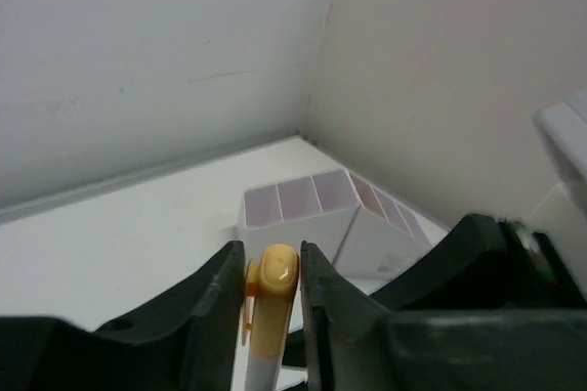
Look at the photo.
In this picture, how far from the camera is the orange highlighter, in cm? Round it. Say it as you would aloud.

Twelve centimetres

